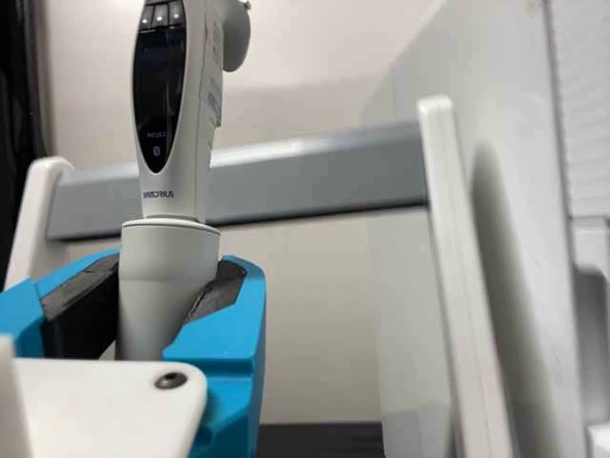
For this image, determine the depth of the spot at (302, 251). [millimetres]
826 millimetres

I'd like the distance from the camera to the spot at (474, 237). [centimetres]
21.4 centimetres

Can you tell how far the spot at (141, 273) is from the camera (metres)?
0.106 metres

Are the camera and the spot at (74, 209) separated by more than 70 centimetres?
no

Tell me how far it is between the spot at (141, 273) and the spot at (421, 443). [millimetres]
372 millimetres

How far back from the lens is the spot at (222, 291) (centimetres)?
10.5 centimetres

